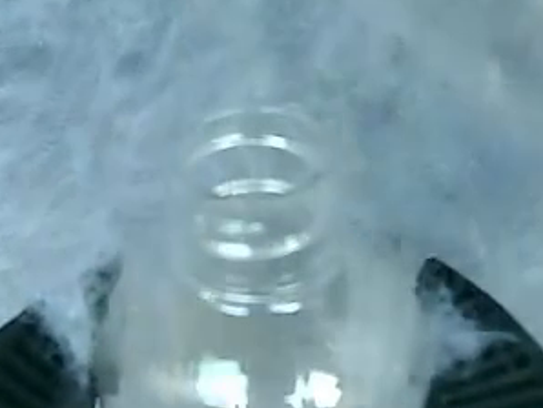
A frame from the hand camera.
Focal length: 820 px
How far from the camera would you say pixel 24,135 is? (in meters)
0.128 m.
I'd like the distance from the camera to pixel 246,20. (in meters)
0.107 m.
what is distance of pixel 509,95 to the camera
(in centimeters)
11.0 cm.
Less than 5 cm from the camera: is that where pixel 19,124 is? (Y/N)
N.
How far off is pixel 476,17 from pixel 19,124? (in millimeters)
69 mm.
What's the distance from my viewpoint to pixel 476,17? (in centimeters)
10.2 cm.
